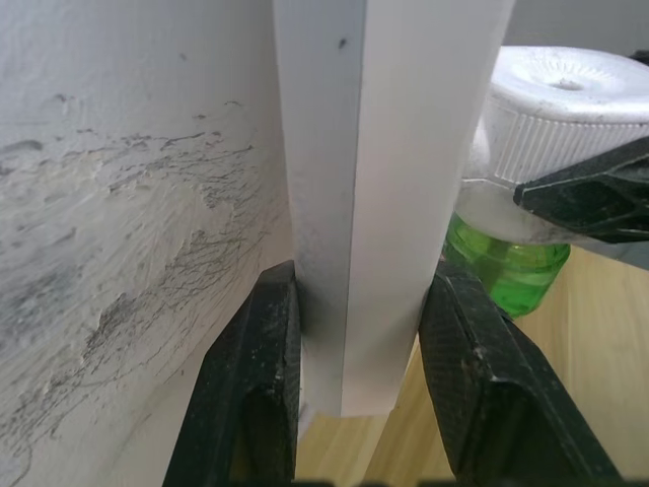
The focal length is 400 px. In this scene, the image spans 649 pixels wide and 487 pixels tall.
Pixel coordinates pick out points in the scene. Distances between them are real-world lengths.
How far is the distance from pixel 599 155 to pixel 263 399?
0.096 meters

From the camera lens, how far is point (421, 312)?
83mm

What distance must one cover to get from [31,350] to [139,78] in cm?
6.3

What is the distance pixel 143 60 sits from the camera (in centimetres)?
8.4

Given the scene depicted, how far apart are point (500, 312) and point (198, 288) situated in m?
0.097

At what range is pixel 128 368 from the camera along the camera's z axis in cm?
11.7

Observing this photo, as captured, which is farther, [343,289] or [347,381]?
[347,381]

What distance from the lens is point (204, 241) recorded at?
0.417ft

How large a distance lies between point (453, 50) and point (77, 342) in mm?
102

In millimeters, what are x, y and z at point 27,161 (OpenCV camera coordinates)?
(-53, -15, 71)

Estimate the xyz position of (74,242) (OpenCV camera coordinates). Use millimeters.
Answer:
(-54, 0, 85)

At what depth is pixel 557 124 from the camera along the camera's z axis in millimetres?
96

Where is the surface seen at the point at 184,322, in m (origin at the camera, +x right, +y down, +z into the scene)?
(-0.047, 0.026, 0.133)

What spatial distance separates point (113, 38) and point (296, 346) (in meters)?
0.069

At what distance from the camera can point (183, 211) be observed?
0.113 meters

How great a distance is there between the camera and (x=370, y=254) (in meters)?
0.070

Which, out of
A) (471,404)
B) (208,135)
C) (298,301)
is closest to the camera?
(471,404)

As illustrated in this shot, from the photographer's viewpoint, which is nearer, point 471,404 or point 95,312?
point 471,404

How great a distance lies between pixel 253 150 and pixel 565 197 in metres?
0.092

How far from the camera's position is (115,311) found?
104 millimetres

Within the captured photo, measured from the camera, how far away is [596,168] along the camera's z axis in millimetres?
94

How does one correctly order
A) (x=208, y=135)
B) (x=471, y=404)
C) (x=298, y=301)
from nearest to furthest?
(x=471, y=404), (x=298, y=301), (x=208, y=135)

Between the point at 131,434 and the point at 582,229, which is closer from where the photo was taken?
the point at 582,229
